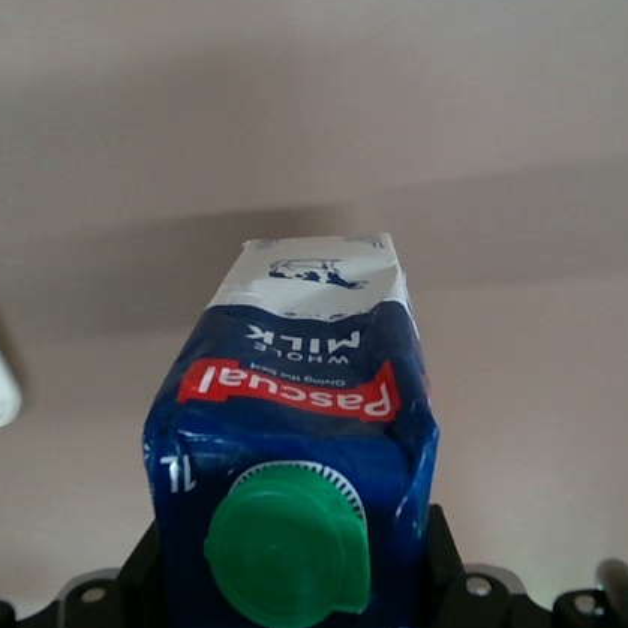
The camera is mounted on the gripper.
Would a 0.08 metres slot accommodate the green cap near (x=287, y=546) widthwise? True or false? true
